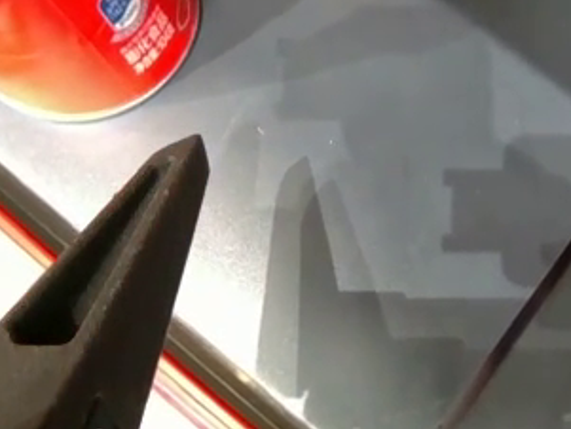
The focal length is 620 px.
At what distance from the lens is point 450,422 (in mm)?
169

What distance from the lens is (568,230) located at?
16.9cm

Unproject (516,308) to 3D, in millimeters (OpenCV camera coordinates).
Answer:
(66, 27, 169)

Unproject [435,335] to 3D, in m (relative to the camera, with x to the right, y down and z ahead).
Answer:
(0.042, 0.034, 0.172)

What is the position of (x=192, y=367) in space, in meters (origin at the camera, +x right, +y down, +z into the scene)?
(-0.025, 0.042, 0.182)

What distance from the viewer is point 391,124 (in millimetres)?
181

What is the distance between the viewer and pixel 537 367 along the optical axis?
16.6 cm

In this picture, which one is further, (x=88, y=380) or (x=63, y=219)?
(x=63, y=219)

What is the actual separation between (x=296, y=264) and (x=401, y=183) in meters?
0.04

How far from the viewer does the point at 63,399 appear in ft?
0.25

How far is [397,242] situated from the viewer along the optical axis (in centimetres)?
17.7

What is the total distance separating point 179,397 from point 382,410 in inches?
2.21

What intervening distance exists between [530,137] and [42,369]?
144 millimetres

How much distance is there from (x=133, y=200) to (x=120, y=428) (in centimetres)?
3.3

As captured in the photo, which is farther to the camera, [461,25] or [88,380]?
[461,25]

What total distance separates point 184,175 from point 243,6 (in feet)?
0.33

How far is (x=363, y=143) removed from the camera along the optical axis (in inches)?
7.18

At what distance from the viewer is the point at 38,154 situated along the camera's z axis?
198mm

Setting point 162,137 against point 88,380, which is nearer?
point 88,380

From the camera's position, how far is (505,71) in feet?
0.58

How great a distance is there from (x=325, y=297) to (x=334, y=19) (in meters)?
0.08
